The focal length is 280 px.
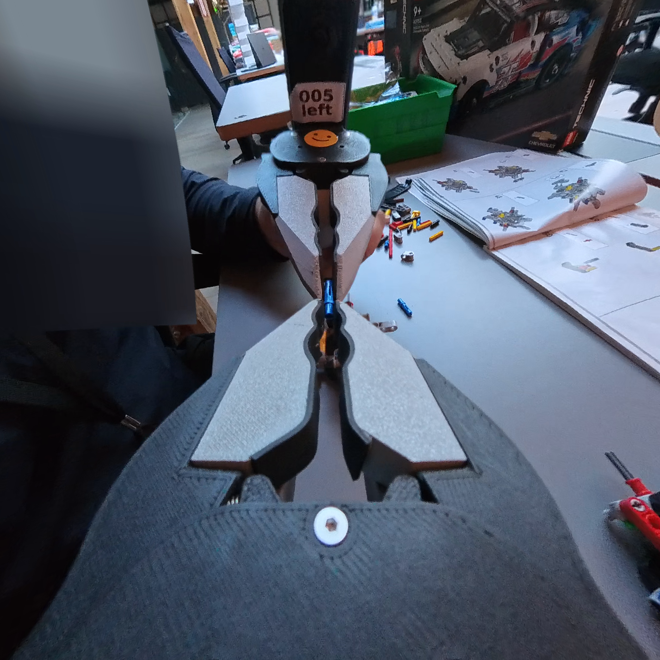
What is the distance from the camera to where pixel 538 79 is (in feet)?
1.49

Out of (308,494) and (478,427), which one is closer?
(478,427)

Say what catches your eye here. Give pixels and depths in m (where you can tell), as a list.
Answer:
- open instruction book [541, 212]: 0.340 m
- green bin [402, 117]: 0.514 m
- blue pin [328, 298]
- printed box [504, 66]: 0.486 m

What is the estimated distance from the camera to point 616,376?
209 millimetres

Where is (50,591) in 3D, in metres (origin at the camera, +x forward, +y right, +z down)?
(0.202, -0.199, 0.186)

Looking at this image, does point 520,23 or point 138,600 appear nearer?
point 138,600

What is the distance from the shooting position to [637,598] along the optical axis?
13.6 cm

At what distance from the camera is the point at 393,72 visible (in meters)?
0.67

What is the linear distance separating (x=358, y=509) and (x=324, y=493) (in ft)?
0.52

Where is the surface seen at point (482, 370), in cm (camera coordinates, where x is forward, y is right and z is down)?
(23.1, 12.5, 3.3)

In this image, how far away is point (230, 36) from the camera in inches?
169.57

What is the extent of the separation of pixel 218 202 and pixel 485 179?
1.320 ft

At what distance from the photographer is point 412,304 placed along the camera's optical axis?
297mm

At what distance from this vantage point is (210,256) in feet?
1.48

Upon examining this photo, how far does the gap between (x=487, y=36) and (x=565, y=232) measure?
42.4 centimetres

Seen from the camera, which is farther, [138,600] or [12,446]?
[12,446]

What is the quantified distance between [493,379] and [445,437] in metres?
0.19

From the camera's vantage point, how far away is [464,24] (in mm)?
510
